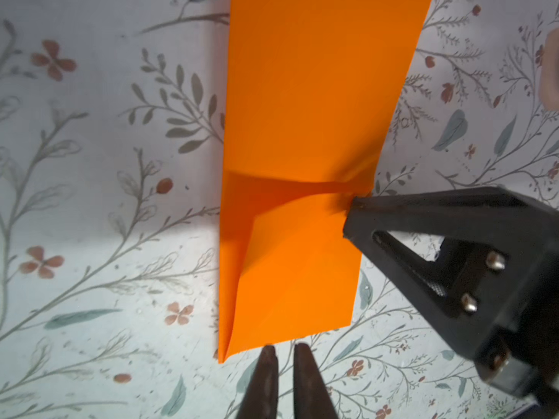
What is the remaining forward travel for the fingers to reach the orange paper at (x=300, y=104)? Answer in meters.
Roughly 0.078m ahead of the tips.
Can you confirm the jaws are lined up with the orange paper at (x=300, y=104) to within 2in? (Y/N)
N.
